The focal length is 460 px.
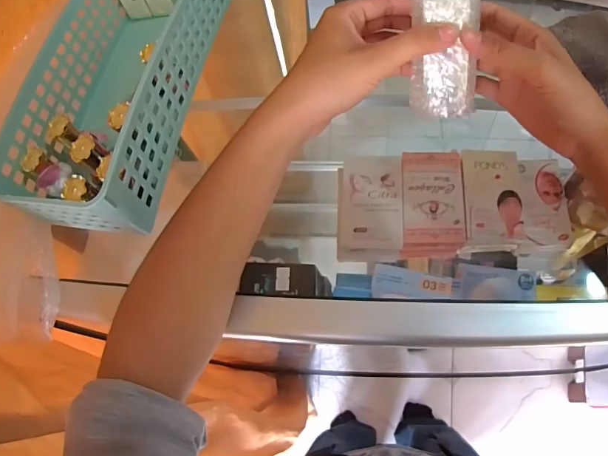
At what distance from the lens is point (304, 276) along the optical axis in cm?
40.4

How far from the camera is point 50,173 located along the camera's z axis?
1.046 ft

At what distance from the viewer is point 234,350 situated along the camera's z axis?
1.075 metres

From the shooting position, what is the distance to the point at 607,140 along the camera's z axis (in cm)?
23.4

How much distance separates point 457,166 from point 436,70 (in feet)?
0.866

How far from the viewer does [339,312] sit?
0.626 meters

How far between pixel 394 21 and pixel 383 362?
1085mm

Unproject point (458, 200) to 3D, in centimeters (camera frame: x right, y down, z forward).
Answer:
(17.5, -3.2, 49.8)

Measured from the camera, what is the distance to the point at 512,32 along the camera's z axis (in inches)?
10.66

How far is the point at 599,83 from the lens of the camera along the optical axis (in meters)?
0.280

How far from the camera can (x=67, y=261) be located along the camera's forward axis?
0.570 meters

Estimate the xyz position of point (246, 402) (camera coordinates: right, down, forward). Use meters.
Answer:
(-0.137, 0.395, 0.979)

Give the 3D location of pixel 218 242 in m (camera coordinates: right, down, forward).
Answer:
(-0.050, 0.008, 0.262)

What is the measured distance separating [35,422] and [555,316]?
63.1 centimetres

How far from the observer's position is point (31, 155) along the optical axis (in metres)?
0.317
